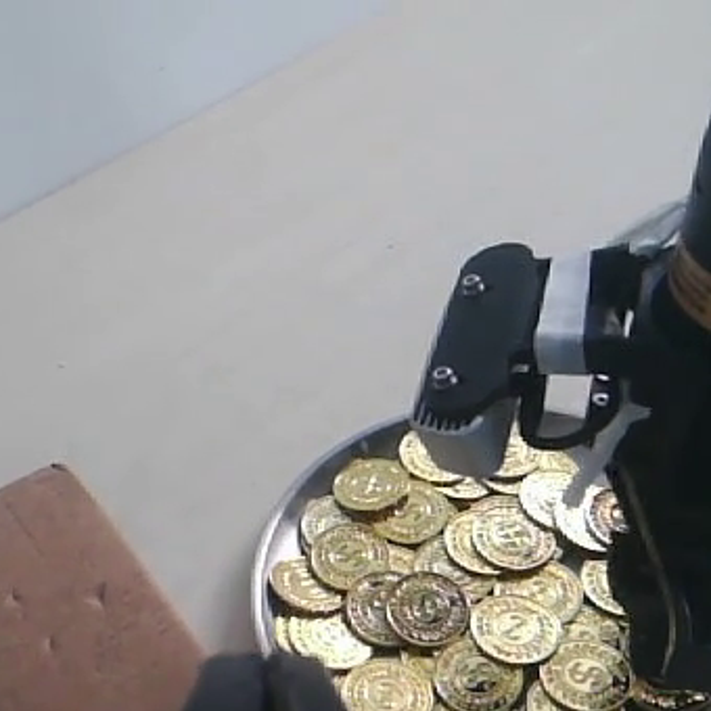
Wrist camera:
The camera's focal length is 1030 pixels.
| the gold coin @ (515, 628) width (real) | 3.5 cm |
